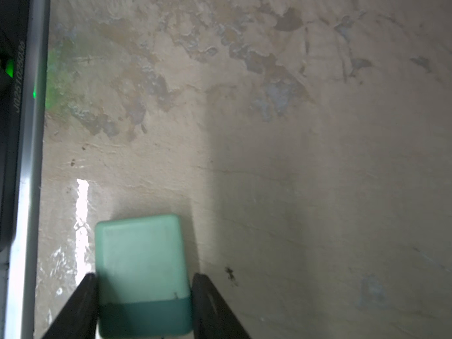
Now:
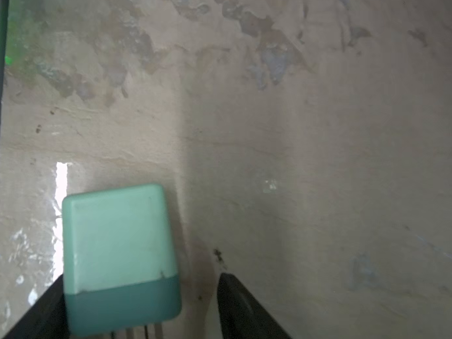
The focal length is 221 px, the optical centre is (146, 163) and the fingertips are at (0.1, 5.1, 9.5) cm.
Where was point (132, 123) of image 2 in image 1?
[151, 155]
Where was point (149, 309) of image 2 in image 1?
[165, 323]
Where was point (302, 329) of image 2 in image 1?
out of view
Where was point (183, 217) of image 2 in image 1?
[198, 238]
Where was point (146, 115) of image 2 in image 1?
[162, 148]
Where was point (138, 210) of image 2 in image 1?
[156, 237]
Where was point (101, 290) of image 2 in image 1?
[124, 304]
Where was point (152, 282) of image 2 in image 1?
[167, 301]
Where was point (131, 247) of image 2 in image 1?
[150, 269]
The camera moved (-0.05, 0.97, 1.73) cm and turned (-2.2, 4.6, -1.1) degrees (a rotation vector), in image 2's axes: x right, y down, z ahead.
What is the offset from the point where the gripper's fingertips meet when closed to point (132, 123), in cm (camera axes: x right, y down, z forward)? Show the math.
Same point in image 1: (151, 155)
Lens distortion: small
Without the rotation = (151, 155) rotated by (2.2, -4.6, 1.1) degrees = (133, 146)
Disparity in y = 146 - 123 = 23 px
Pixels from centre = 146 - 163 = -17 px
Depth = (focal length · move down - pixels from centre · move ahead) / disparity = (221 · 0.97 - (-17) · 1.73) / 23 = (214.37 - (-29.41)) / 23 = 243.78 / 23 = 10.6 cm
Right of the camera = (x - centre x) · depth / focal length = (132 - 146) · 10.6 / 221 = -0.7 cm
Down from the camera = (y - centre y) · depth / focal length = (123 - 163) · 10.6 / 221 = -1.9 cm
From the fingertips = (right, down, depth) - fingertips = (-0.7, -1.9, 10.6) - (0.1, 5.1, 9.5) = (-0.8, -7.0, 1.1) cm
Is that point where the fingertips would close? no
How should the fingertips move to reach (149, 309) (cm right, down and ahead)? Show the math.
Same point in image 1: (165, 323)
Lens distortion: small
Without the rotation = (165, 323) rotated by (2.2, -4.6, 1.1) degrees = (144, 310)
Disparity in x = 144 - 149 = -5 px, too small to triangulate
Depth by eye ≈ 7.6 cm
Right of the camera ≈ 0.1 cm
Down from the camera ≈ 4.7 cm
From the fingertips = (right, down, depth) - fingertips = (0.1, 4.7, 7.6) - (0.1, 5.1, 9.5) = (0.0, -0.4, -1.9) cm
Is that point where the fingertips would close? maybe
